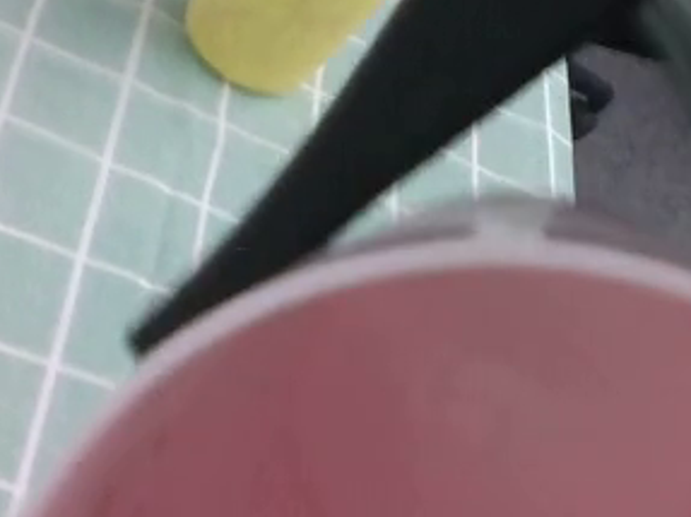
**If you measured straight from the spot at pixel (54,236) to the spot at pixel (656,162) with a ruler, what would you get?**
Roughly 171.3 centimetres

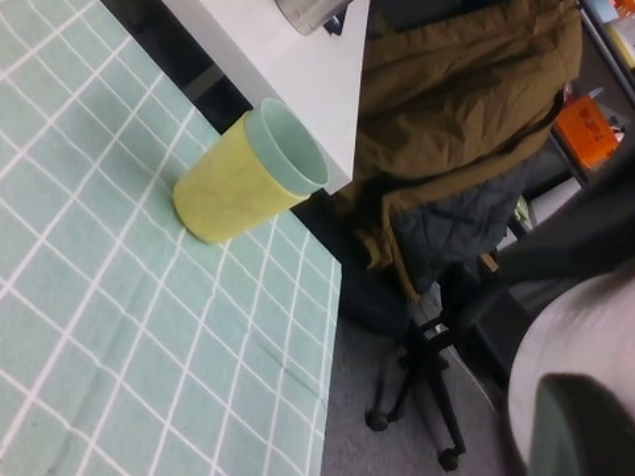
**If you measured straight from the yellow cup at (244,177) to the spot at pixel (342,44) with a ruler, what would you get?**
Roughly 80.5 centimetres

